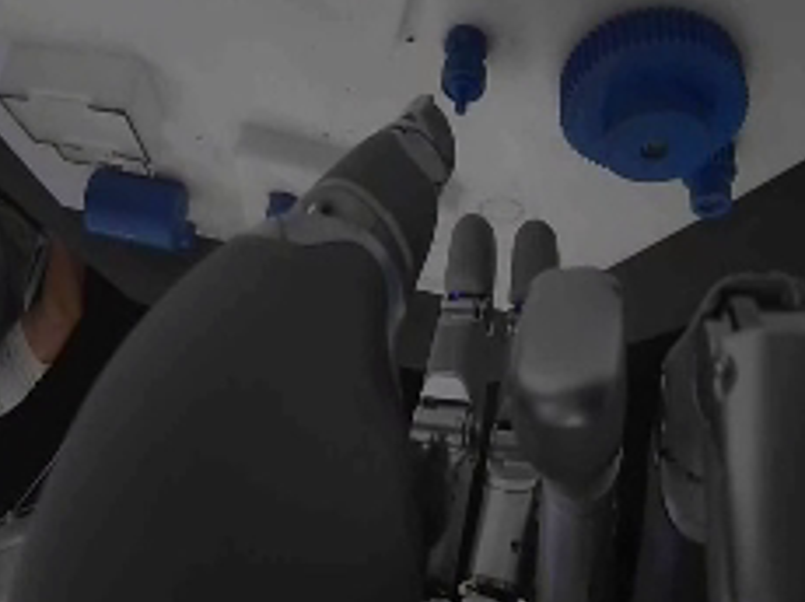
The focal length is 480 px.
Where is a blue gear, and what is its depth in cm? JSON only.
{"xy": [649, 92], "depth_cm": 11.1}
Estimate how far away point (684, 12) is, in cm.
10.1
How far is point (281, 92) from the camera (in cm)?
17.4
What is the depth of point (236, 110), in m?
0.189
